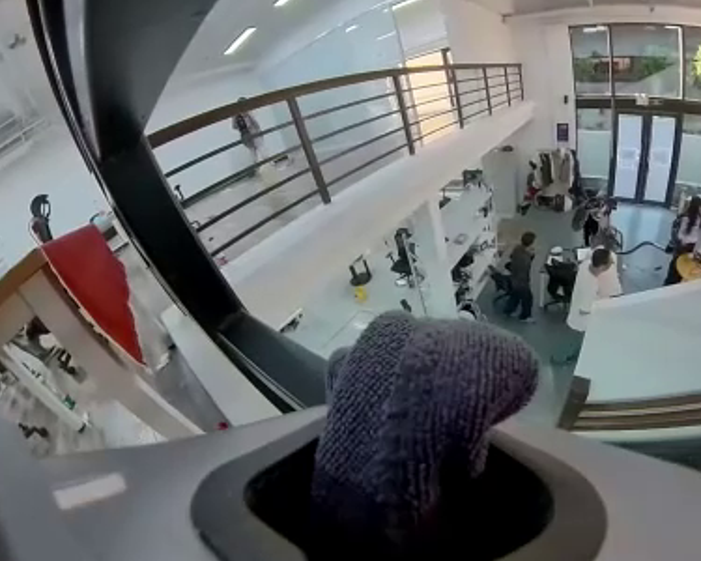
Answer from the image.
How far back from the lens is the point at (219, 60)? (in m) Answer: ~5.49 m
How far back from the lens is the point at (615, 410)? (in m) Answer: ~1.48 m
How far back from the lens is the point at (352, 214)? (in m) Answer: ~2.07 m
How far back from the lens is the point at (578, 60)? (in m) Answer: ~3.81 m
How far back from the lens is the point at (509, 180)? (in m) Answer: ~6.16 m
